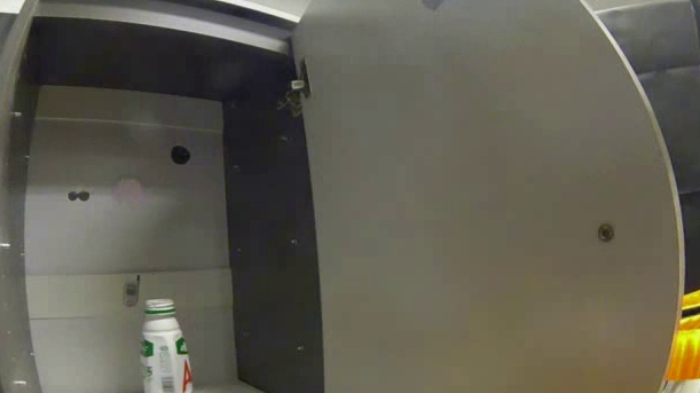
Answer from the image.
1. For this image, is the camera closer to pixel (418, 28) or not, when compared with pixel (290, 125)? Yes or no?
Yes.
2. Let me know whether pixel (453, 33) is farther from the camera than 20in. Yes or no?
No.
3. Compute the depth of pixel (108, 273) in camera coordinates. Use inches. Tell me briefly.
The camera sees pixel (108, 273) at a depth of 18.8in.
